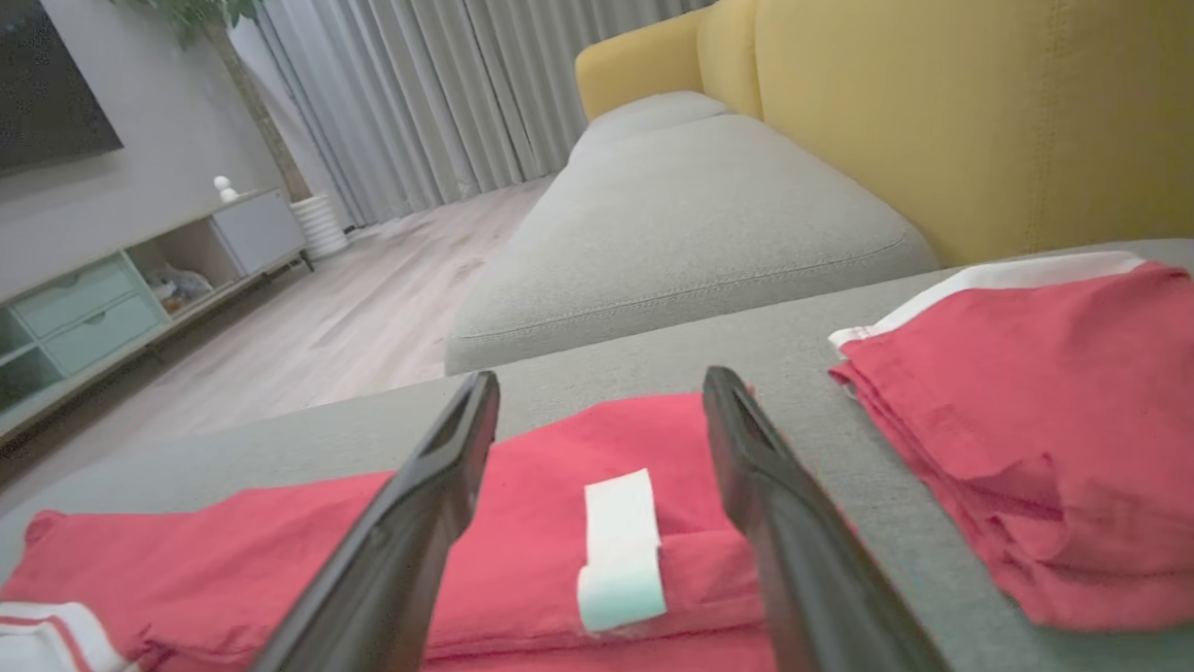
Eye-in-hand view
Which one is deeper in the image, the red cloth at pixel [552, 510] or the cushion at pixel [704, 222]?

cushion

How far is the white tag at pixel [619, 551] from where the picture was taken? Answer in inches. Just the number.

6.3

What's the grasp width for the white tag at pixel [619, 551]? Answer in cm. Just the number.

2.4

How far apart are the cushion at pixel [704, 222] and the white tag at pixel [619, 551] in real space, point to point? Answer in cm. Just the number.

49.6

